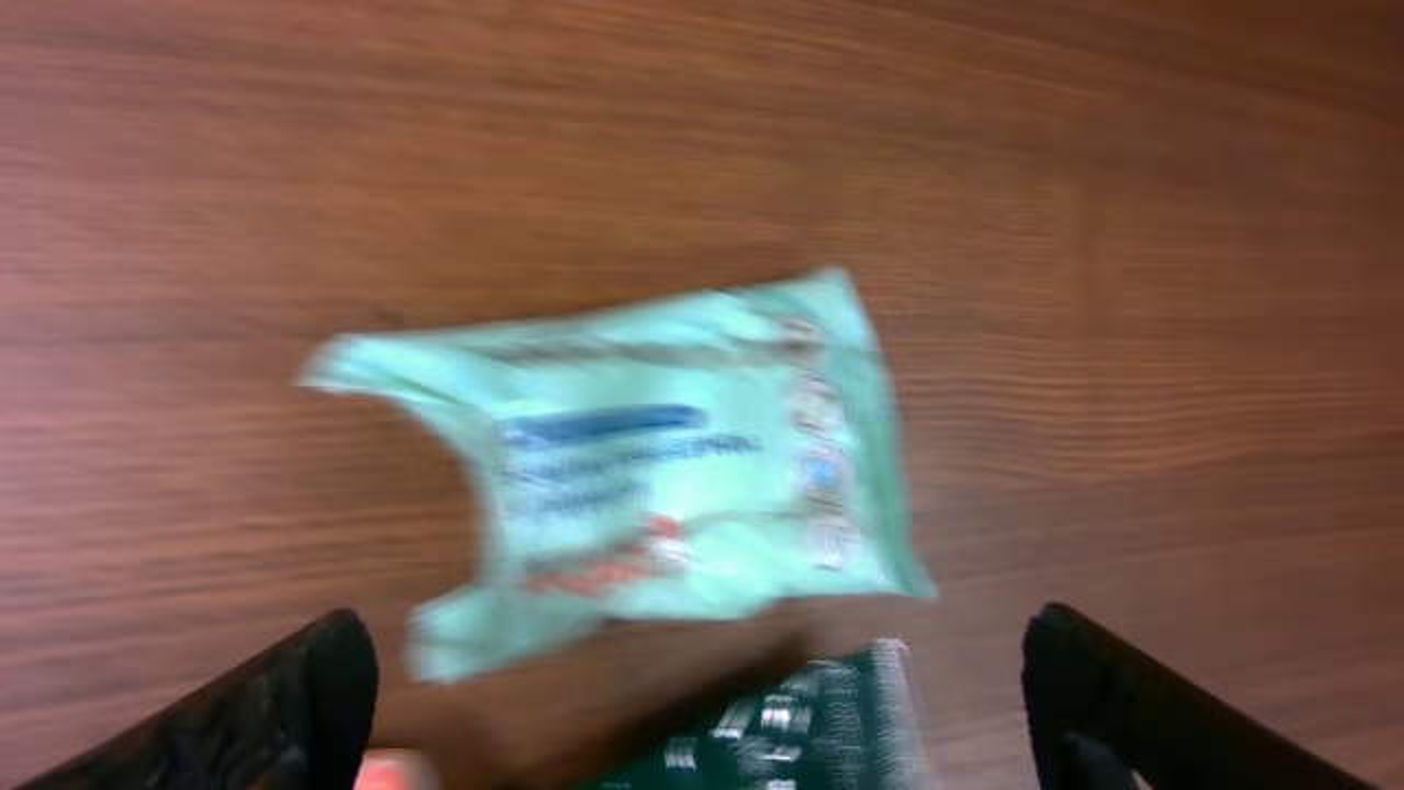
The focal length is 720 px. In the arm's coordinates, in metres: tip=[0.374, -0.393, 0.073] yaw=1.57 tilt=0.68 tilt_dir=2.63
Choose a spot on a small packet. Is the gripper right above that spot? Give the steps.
Small packet: at (762, 516)
Where the gripper would land: (596, 585)
Error right in the picture ≈ 0.034 m
Error up in the picture ≈ 0.014 m
Picture right, in the arm's axes = (cos(yaw), sin(yaw)) = (cos(1.57), sin(1.57)) = (0.001, 1.000)
Picture up, in the arm's axes = (-sin(yaw), cos(yaw)) = (-1.000, 0.001)
Move = error right × picture right + error up × picture up = 0.034 × (0.001, 1.000) + 0.014 × (-1.000, 0.001) = (-0.014, 0.034) m
Goal = tip + move = (0.374, -0.393) + (-0.014, 0.034) = (0.360, -0.359) m
Length of the move = √((-0.014)² + 0.034²) = 0.037 m
Lined up (within 0.02 m)? 0.037 ≥ 0.02, so no
